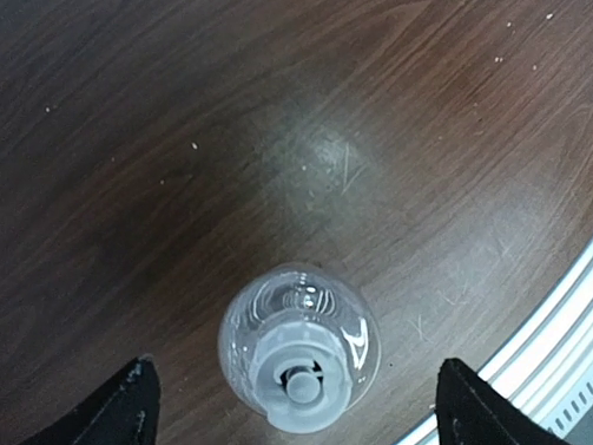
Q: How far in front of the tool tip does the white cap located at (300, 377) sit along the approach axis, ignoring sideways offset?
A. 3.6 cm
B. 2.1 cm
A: A. 3.6 cm
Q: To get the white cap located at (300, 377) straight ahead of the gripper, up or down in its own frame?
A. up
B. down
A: B. down
